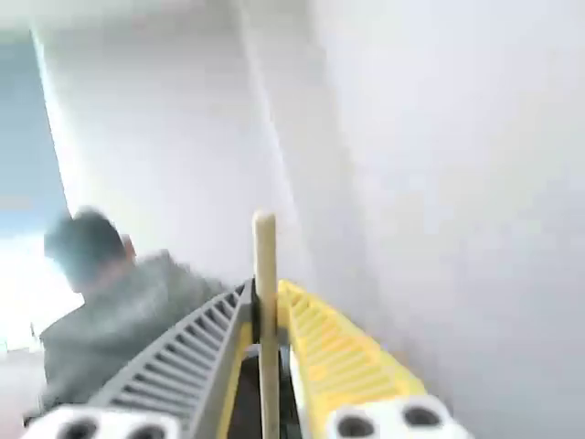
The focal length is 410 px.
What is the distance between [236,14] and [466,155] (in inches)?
43.06

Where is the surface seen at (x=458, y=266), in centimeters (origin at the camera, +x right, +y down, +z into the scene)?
(44.0, 13.1, 104.3)

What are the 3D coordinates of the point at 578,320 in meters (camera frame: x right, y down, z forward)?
(0.559, 0.201, 0.784)

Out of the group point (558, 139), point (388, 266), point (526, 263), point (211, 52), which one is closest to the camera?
point (558, 139)

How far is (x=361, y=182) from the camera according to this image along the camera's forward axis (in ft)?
4.450

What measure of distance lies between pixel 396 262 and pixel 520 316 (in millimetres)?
422

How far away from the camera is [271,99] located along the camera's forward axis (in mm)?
1564

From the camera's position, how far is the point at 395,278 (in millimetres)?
1312

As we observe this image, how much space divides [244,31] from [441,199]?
3.380 ft

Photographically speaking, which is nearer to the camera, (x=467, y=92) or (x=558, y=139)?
(x=558, y=139)

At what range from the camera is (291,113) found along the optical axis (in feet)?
5.100

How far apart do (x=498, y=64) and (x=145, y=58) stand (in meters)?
1.301

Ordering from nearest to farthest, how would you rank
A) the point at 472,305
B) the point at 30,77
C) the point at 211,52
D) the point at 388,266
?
the point at 472,305 → the point at 388,266 → the point at 211,52 → the point at 30,77

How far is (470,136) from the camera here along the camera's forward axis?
92.5 cm

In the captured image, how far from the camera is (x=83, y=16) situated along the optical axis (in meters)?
1.632

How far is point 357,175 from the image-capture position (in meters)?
1.364

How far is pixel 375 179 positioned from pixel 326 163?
26.4cm

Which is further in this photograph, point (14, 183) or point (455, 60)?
point (14, 183)

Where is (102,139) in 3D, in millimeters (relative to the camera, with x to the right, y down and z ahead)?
(-724, -302, 1685)

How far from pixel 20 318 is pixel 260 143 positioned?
150.0 cm

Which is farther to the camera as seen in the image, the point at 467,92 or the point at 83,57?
the point at 83,57

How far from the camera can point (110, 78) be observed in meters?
1.656

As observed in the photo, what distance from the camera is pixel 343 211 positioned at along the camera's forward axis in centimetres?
149.1
